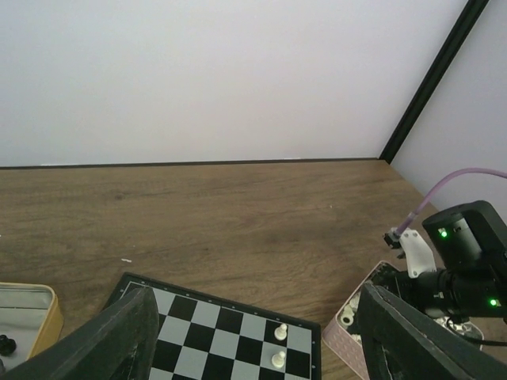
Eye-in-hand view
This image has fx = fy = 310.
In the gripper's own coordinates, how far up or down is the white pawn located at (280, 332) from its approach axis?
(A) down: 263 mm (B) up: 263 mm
A
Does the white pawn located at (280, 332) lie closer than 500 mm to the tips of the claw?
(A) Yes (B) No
A
